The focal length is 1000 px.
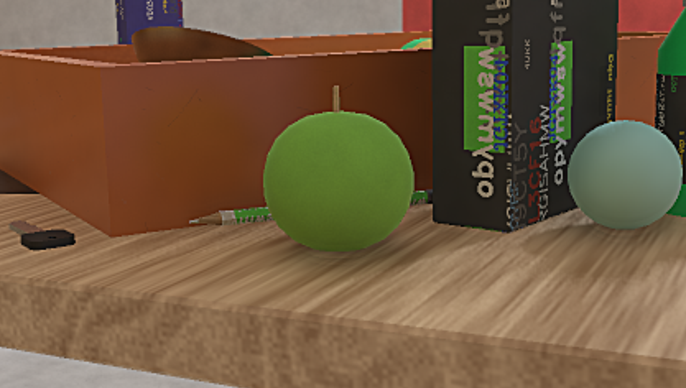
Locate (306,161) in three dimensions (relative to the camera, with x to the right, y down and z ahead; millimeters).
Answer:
(-14, -12, 376)

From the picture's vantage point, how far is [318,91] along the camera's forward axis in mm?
477

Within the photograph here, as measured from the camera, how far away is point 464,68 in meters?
0.429

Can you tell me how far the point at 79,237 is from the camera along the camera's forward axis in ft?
1.432

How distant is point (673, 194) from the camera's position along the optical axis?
0.416 m

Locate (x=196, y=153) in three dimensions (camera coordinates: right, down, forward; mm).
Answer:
(-67, -18, 450)

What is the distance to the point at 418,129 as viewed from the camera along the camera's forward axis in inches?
20.07

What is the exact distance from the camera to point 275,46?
0.778 metres

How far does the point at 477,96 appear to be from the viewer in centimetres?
42.7

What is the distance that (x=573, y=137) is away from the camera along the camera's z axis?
18.34 inches

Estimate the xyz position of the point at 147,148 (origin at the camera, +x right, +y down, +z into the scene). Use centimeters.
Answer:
(-8.7, -2.0, 43.7)

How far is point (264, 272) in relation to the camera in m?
0.373
